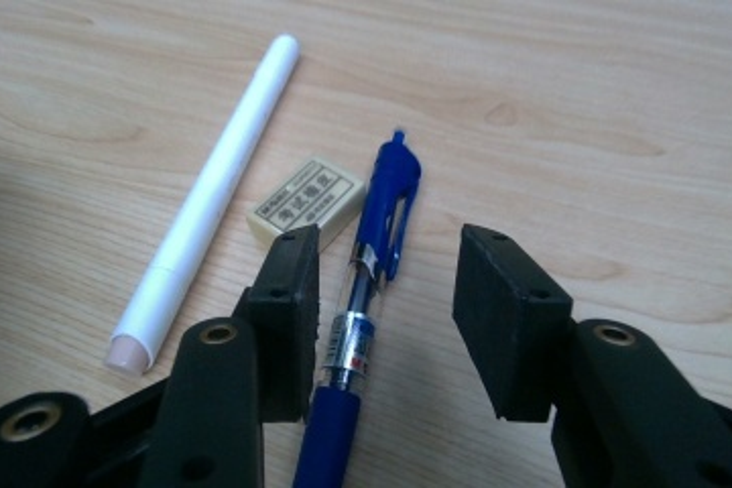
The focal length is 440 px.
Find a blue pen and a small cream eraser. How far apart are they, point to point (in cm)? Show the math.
Blue pen: at (362, 306), depth ≈ 12.0 cm
Small cream eraser: at (308, 198), depth ≈ 13.7 cm
Gap across the image ≈ 3.5 cm
Depth gap = 13.7 − 12.0 = 1.7 cm
Total distance = √(gap across the image² + depth gap²) = √(3.5² + 1.7²) = 3.9 cm
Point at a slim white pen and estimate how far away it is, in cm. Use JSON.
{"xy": [204, 204], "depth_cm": 14.0}
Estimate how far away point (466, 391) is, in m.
0.116
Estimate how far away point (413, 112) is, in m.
0.176
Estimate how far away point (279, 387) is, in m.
0.076
